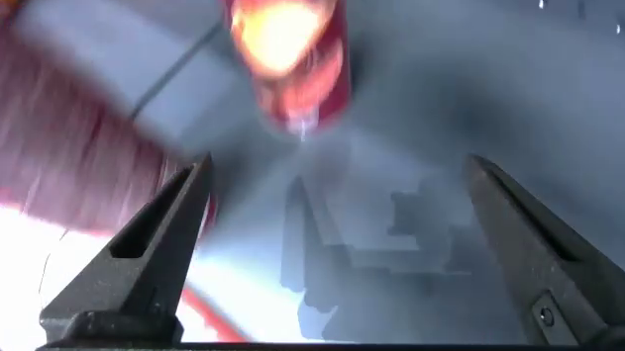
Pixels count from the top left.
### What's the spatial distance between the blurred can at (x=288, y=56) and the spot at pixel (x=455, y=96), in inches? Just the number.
4.8

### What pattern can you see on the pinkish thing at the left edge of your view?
It has blurry, roughly parallel streaks or ridges in lighter and darker tones.

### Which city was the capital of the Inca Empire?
Cusco

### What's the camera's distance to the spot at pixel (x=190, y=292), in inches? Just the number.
7.2

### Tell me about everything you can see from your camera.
My two dark gripper fingers are open above a grey surface, with nothing between them, and a jagged shadow falls on the surface. A blurry red object with a bright yellow-orange patch is near the top, and a streaky pinkish thing is on the left. The lower left is very bright, with some white and red areas.

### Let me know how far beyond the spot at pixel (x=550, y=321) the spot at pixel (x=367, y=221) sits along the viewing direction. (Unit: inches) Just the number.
4.3

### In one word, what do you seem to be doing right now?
Reaching

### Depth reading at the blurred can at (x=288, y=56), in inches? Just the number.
6.3

